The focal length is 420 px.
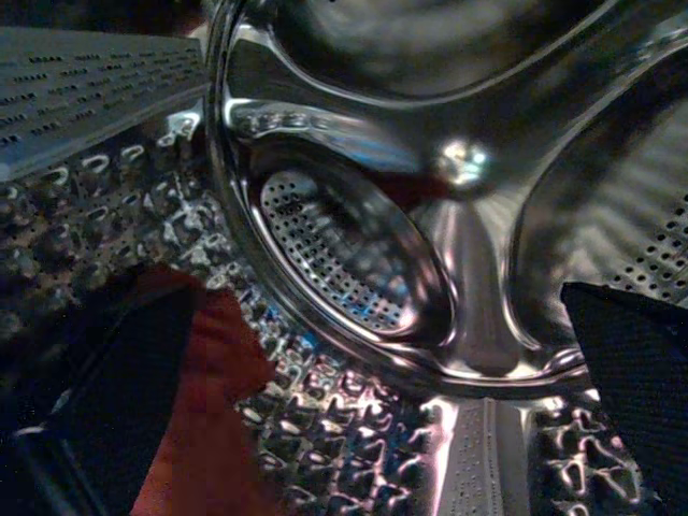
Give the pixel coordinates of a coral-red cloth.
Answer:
[216,431]

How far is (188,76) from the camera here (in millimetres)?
338

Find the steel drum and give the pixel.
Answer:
(355, 259)
